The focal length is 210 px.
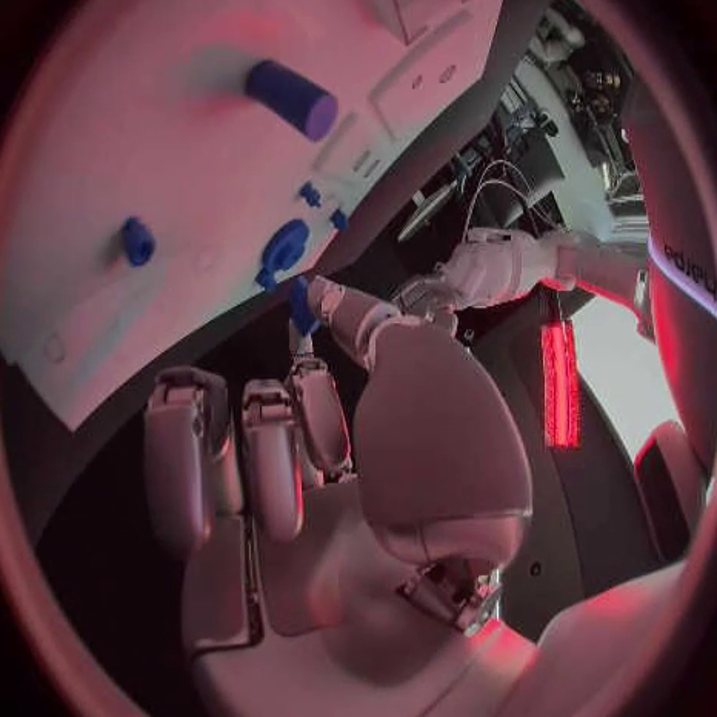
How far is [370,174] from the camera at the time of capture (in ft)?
0.745

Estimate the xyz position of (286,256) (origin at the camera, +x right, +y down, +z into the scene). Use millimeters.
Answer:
(-79, -90, 210)

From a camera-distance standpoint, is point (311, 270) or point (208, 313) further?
point (311, 270)

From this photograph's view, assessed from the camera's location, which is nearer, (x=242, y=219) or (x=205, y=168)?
(x=205, y=168)

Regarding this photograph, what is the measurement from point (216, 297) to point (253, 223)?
0.078 meters

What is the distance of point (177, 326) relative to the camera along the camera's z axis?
0.487 ft

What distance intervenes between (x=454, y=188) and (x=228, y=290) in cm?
163.5

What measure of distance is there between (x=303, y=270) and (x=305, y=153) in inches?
9.53

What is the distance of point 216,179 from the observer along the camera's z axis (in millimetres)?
81

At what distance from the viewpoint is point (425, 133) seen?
23.1 centimetres

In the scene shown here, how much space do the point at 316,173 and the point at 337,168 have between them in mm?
22

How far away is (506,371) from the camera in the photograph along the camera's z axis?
2.139 meters

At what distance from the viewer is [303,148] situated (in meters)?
0.118

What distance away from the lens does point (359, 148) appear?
0.160 m

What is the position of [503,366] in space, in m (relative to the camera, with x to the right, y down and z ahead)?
(1.810, 0.082, 2.208)

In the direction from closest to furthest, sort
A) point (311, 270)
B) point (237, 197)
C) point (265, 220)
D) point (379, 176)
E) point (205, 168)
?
point (205, 168)
point (237, 197)
point (265, 220)
point (379, 176)
point (311, 270)

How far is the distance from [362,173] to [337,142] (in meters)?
0.084

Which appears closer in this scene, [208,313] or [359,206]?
[208,313]

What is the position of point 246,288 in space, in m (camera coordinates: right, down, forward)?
(-0.136, -0.069, 0.225)

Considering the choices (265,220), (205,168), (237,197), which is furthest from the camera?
(265,220)

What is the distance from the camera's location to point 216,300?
0.598 feet

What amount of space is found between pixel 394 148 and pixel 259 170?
196 millimetres

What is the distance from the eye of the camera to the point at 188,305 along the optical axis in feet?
0.472
